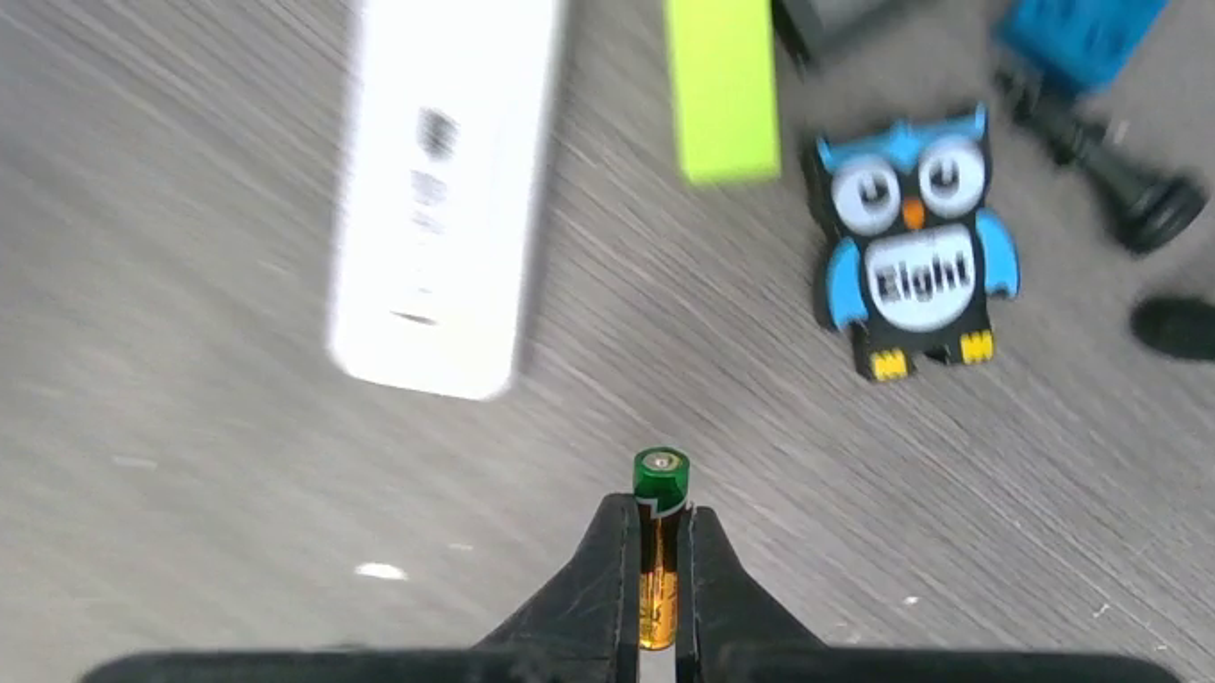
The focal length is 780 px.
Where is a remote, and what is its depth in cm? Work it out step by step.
Location: (456, 61)
Opposite edges: (341, 179), (540, 202)
Size in pixels = sqrt((540 - 341)^2 + (202 - 179)^2) = 200 px
Physical size ≈ 5.4 cm
Depth = focal length * physical size / size in pixels = 780 * 5.4 / 200 = 21.1 cm
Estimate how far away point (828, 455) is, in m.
0.240
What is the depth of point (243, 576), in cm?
24.8
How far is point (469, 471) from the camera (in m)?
0.241
